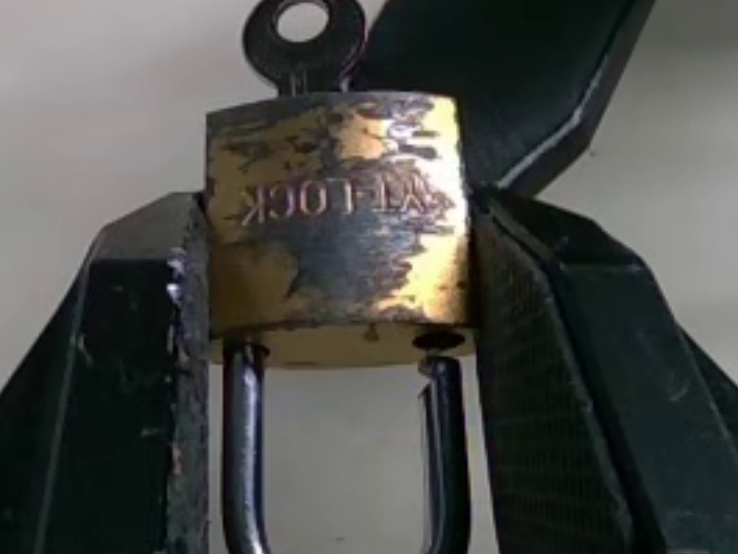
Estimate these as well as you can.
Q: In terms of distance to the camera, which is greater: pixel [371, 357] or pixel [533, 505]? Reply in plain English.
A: The more distant is pixel [371, 357].
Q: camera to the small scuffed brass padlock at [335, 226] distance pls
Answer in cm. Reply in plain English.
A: About 9.6 cm from the camera.
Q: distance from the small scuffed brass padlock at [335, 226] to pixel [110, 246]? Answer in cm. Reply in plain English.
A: Approximately 2.2 cm.
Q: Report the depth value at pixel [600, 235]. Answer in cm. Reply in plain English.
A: That's 8.6 cm.
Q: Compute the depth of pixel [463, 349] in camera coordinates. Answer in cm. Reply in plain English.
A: Estimated at 10.0 cm.
